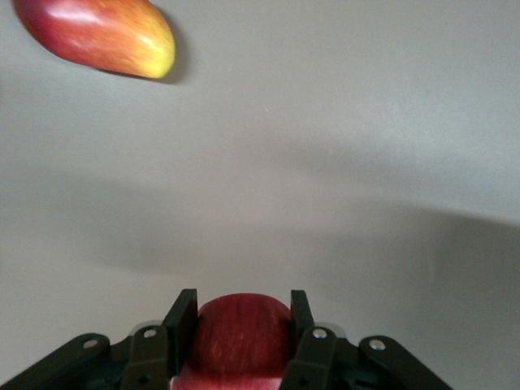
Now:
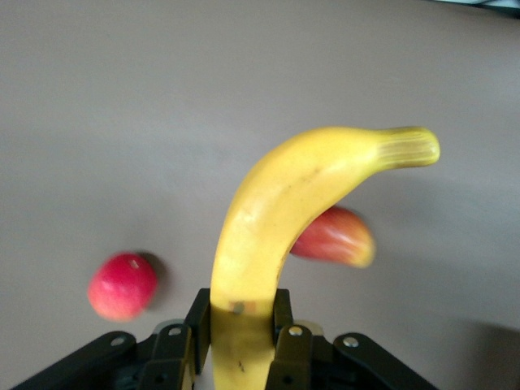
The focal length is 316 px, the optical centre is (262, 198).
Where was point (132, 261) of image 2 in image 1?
out of view
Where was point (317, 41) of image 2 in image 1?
out of view
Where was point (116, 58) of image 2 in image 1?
out of view
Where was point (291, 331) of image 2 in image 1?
on the gripper
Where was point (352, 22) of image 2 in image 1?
out of view
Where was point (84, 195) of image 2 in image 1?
out of view
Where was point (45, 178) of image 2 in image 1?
out of view
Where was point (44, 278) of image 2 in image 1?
out of view
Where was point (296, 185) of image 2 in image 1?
out of view
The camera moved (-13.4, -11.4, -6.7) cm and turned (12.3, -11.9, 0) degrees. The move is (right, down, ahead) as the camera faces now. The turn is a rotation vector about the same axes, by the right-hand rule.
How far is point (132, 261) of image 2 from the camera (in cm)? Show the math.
In image 1: out of view, so can't triangulate
Estimated depth: about 38.2 cm
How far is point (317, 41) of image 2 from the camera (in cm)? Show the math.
In image 1: out of view, so can't triangulate
Estimated depth: about 37.3 cm
